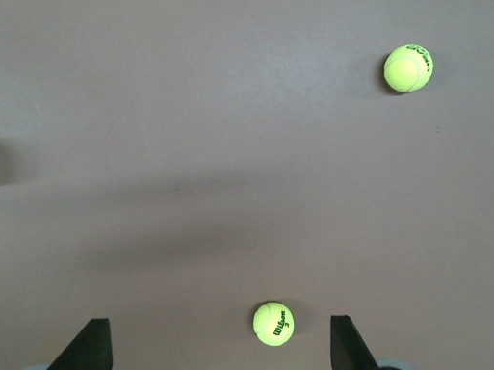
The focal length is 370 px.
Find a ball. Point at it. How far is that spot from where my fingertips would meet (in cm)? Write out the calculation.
Where the fingertips would meet: pixel (221, 322), depth ≈ 16.4 cm
Ball: pixel (409, 65), depth ≈ 51.9 cm
Forward = object depth - fingertip depth = 51.9 - 16.4 = 35.5 cm
Right of the fingertips ≈ 24.0 cm
Down from the fingertips ≈ -23.0 cm
Total distance = √(forward² + right² + down²) = √(35.5² + 24.0² + (-23.0)²) = 48.6 cm
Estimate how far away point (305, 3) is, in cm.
56.0
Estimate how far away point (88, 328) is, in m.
0.166
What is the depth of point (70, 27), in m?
0.571
